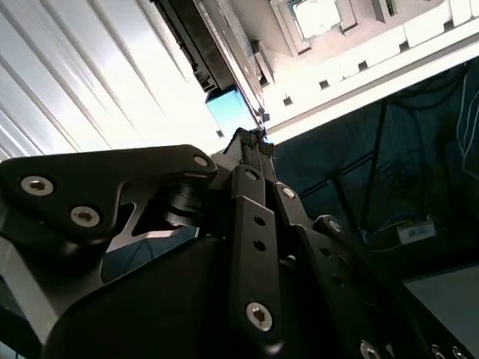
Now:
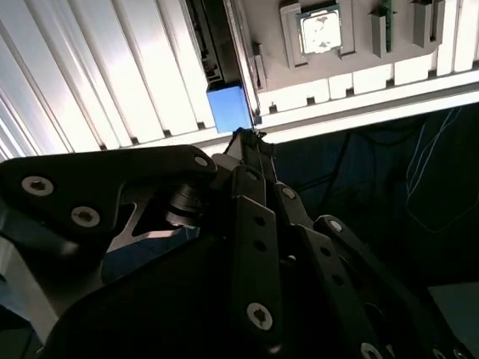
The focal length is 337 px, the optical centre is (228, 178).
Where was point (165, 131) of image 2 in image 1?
hidden
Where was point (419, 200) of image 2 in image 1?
[477, 158]
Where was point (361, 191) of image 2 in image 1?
[409, 161]
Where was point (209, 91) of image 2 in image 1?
[208, 101]
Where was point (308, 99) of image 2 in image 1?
[321, 83]
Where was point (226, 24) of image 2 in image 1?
[208, 34]
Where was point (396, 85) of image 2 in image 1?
[410, 47]
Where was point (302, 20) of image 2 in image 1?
[295, 7]
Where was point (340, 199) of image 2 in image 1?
[389, 174]
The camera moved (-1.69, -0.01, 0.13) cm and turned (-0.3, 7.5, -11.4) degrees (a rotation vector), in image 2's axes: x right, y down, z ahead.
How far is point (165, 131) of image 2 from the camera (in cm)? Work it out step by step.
Same point in image 1: hidden, so can't triangulate
Depth by eye: about 37.6 cm
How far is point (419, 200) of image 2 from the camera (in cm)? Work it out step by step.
Same point in image 1: (477, 158)
Lens distortion: small
Without the rotation = (477, 158) rotated by (0.3, -7.5, 11.4) degrees = (414, 199)
Parallax in x = 414 - 419 = -5 px, too small to triangulate
Depth by eye: about 139.0 cm
